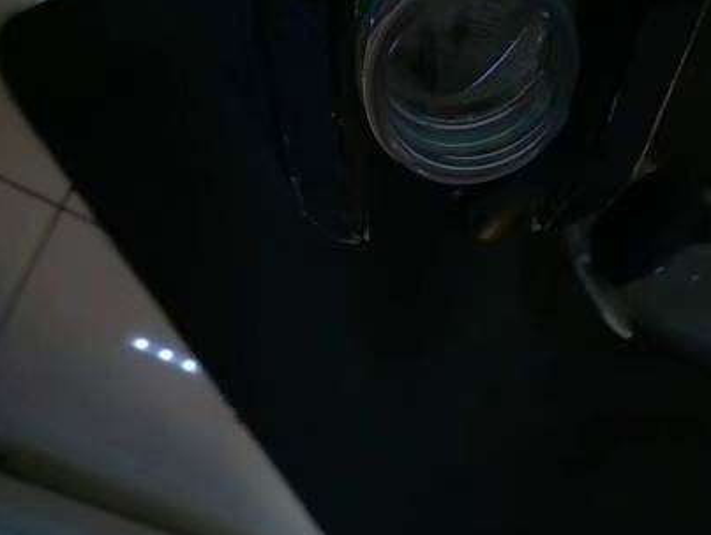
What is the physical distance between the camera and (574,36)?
85mm

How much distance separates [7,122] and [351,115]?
71.2cm

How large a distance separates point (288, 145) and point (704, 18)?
46 mm

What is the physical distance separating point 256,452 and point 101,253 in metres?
0.284

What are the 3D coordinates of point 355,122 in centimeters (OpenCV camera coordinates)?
(0.0, -1.7, 8.3)

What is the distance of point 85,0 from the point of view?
0.684 meters

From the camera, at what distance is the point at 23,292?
73.9 cm

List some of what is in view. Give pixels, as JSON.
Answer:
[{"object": "clear bottle", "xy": [466, 66]}]

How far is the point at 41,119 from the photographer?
70.2 cm

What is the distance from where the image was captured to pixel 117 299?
29.73 inches

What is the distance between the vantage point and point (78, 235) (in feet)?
2.411

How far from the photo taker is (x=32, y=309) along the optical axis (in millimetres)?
744

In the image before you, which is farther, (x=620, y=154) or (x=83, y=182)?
(x=83, y=182)

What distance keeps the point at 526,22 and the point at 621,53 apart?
0.53 inches

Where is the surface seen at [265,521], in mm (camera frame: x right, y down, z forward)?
(-108, 307, 838)

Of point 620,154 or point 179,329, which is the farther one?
point 179,329

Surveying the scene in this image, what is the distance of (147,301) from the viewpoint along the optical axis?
761mm

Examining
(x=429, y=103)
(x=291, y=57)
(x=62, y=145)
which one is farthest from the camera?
(x=62, y=145)
